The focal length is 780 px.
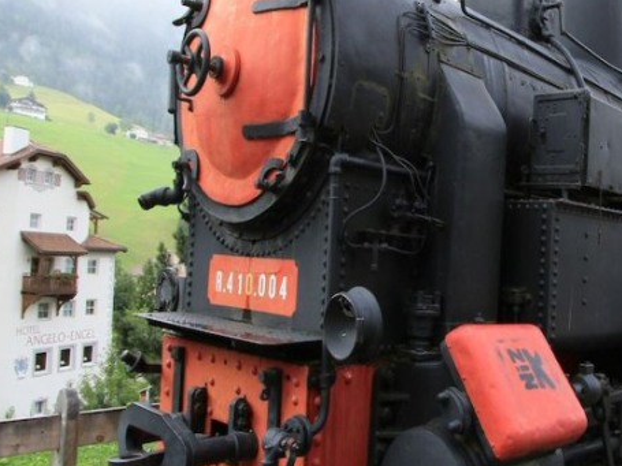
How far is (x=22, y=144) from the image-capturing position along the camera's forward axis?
35.4 metres

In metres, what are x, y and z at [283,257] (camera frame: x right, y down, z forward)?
(-0.13, 0.12, 3.88)

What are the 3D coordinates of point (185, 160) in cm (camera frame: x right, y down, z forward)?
(-71, -42, 448)

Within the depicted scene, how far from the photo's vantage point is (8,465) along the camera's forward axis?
7407 mm

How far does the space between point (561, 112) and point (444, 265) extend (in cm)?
122

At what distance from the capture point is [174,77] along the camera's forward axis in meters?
4.43

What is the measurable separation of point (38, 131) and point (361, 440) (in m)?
82.2

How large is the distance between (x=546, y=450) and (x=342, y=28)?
6.76ft

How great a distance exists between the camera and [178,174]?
4.72 metres

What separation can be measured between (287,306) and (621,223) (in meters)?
2.18

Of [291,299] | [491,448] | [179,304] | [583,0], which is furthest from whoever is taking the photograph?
[583,0]

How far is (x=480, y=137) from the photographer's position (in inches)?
151

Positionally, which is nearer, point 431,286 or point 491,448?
point 491,448

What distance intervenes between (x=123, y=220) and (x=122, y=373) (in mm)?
44025

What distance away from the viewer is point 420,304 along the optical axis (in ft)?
12.2

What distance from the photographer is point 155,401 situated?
17.8 ft

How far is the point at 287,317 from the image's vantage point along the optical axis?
3.78 metres

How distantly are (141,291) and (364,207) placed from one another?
40276 millimetres

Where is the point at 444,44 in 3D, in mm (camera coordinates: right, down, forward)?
(717, -1010, 4096)

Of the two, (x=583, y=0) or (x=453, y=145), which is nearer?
(x=453, y=145)

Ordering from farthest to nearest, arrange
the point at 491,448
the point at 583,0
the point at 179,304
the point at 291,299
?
the point at 583,0
the point at 179,304
the point at 291,299
the point at 491,448

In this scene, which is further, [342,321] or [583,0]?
[583,0]

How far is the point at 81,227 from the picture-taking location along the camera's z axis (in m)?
39.4
